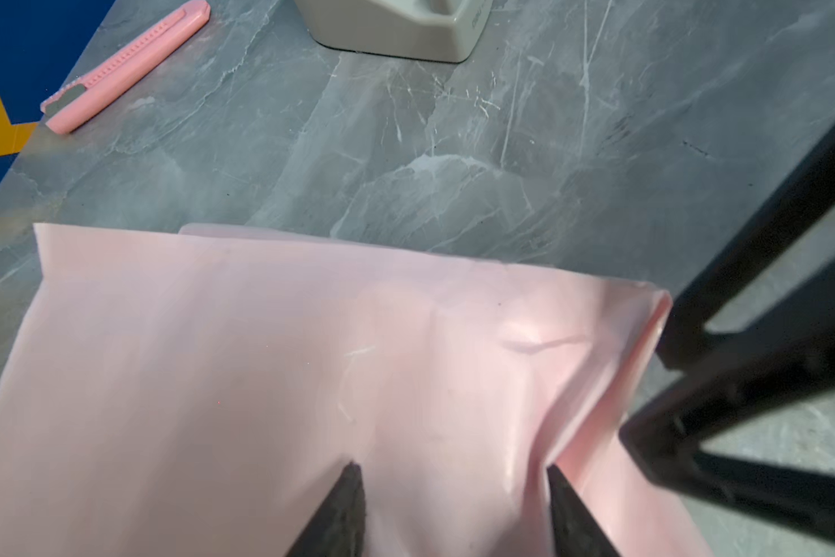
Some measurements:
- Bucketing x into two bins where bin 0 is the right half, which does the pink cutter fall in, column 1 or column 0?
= column 1
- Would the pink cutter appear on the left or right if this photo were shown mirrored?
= right
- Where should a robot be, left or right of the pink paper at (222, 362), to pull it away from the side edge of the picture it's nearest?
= right
